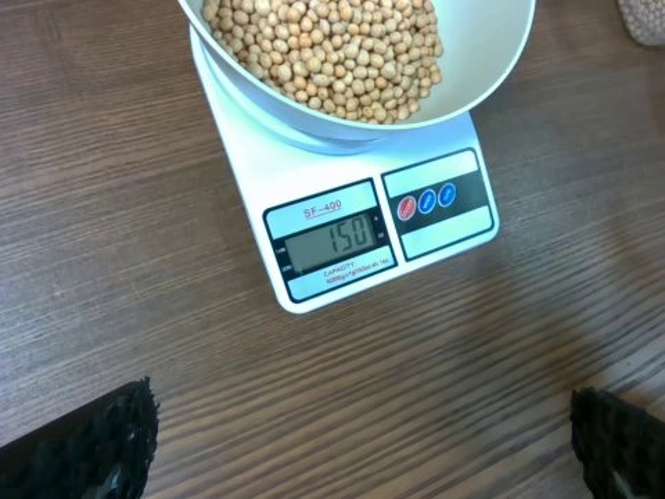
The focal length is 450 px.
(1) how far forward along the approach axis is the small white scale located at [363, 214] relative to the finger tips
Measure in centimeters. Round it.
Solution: Roughly 18 cm ahead of the tips.
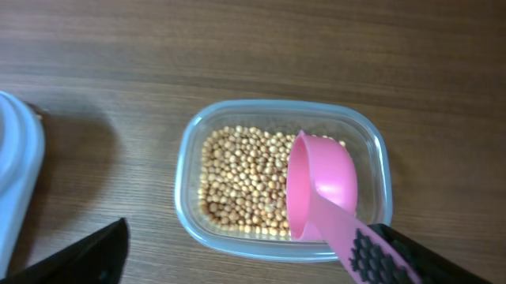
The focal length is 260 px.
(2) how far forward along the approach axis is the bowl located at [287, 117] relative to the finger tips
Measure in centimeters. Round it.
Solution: Roughly 13 cm ahead of the tips.
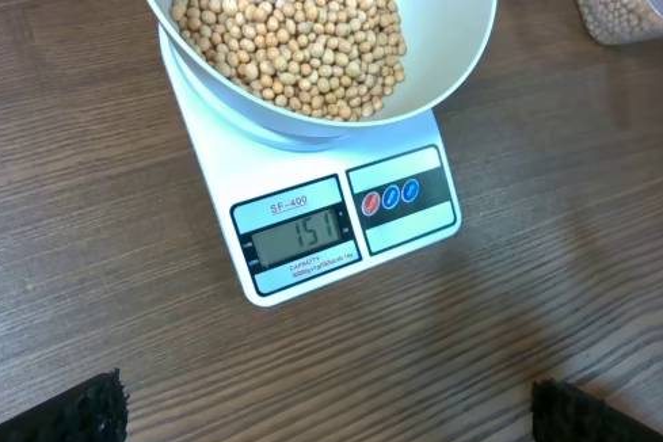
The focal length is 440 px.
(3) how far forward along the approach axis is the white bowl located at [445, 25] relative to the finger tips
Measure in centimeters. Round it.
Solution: Roughly 19 cm ahead of the tips.
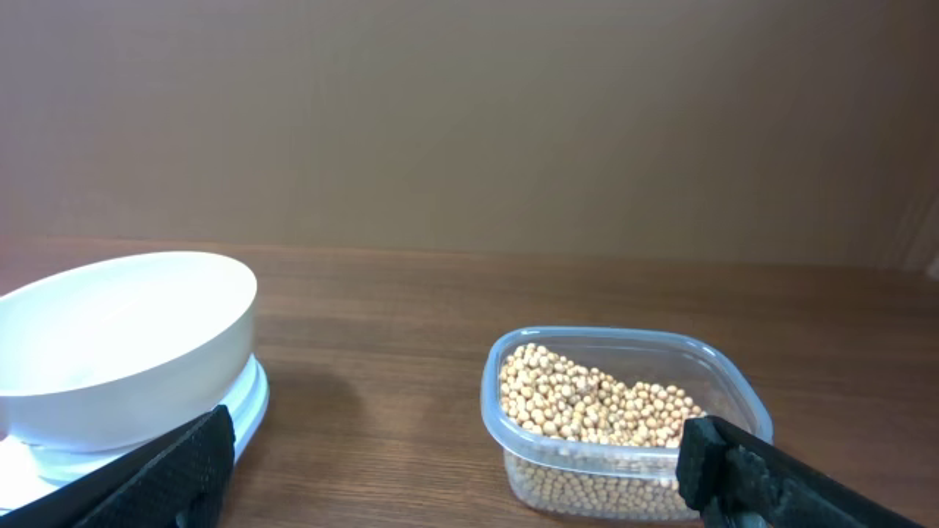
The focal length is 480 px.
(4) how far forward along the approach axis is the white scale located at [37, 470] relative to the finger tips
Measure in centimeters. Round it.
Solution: Roughly 13 cm ahead of the tips.
